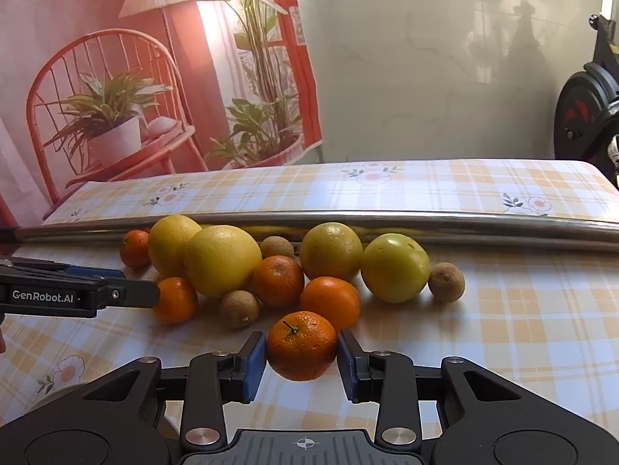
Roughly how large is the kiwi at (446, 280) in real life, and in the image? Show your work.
Actual span ≈ 2.7 cm
Opposite edges: (446, 262), (446, 303)
Apparent span = 303 - 262 = 41 px
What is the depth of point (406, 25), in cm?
94.8
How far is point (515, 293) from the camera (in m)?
0.208
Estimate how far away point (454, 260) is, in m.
0.244
